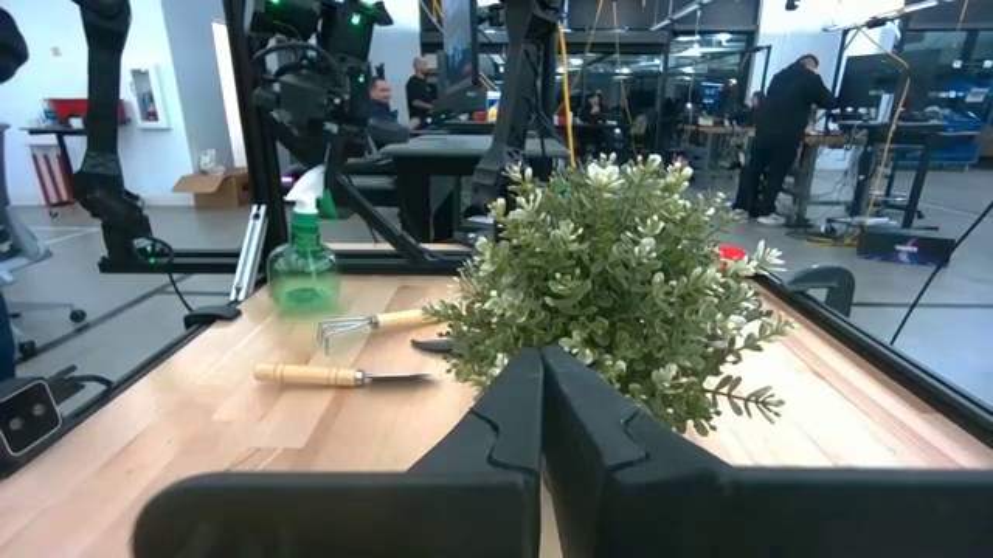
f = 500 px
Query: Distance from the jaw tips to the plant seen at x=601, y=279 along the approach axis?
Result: Close to 13.3 cm.
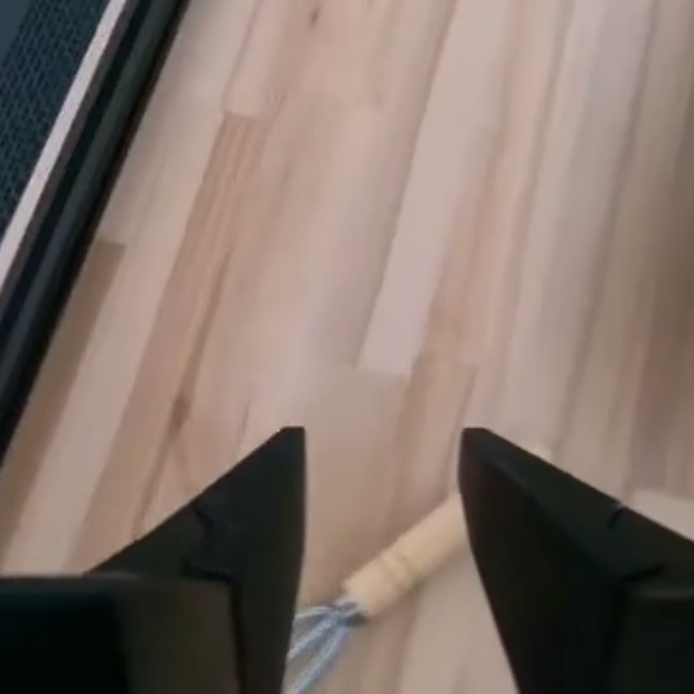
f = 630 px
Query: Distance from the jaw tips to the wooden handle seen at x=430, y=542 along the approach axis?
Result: Close to 10.5 cm.
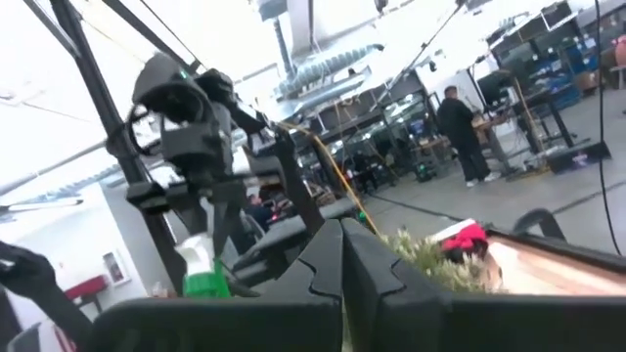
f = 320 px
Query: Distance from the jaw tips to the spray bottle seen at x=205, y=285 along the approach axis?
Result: Close to 13.7 cm.
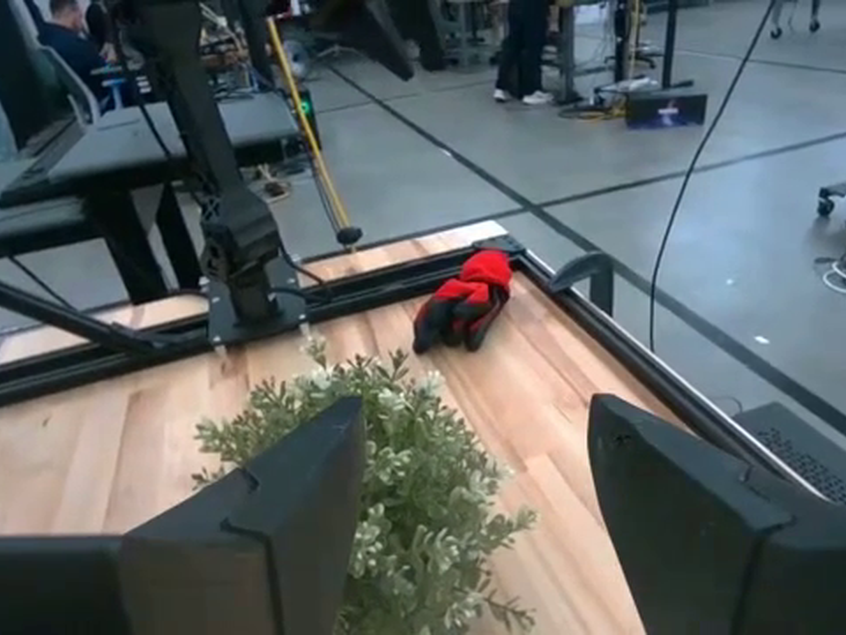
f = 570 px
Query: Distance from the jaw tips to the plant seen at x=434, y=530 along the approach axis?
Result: Close to 12.4 cm.
